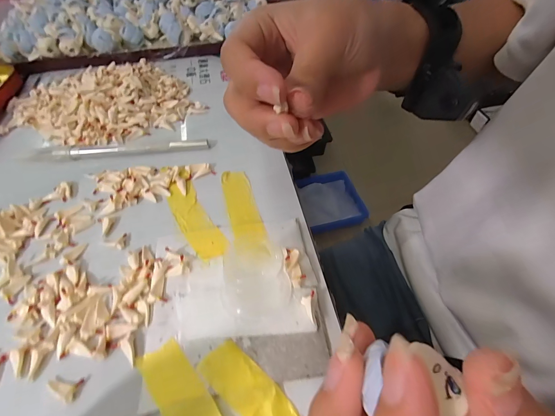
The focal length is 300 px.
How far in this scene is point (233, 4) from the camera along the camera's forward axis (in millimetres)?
363

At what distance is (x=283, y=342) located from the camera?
5.91 inches

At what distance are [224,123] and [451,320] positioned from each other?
0.261m

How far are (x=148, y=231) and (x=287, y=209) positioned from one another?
3.65 inches

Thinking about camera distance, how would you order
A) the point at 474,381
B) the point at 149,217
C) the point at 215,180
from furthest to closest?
1. the point at 215,180
2. the point at 149,217
3. the point at 474,381

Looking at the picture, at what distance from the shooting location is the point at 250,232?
19.2cm

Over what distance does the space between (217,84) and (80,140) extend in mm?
137

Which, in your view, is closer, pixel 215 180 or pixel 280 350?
pixel 280 350

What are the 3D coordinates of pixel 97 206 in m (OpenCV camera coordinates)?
(-0.123, -0.001, 0.206)

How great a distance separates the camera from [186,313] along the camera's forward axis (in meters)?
0.157

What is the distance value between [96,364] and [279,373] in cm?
8.8

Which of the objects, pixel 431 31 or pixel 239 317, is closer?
pixel 239 317

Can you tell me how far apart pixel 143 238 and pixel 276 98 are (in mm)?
126

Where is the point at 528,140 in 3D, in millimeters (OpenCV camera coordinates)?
(162, -44, 194)

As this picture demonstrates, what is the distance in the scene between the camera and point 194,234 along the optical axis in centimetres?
19.2

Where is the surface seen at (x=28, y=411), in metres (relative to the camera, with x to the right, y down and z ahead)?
(-0.112, 0.091, 0.135)

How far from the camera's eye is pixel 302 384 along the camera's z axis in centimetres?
14.1

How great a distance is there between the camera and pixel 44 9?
1.159 ft

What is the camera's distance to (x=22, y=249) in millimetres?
184

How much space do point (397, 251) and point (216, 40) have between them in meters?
0.316

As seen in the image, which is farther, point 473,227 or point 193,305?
point 473,227

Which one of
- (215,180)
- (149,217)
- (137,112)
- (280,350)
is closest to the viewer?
(280,350)

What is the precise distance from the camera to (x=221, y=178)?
0.224m
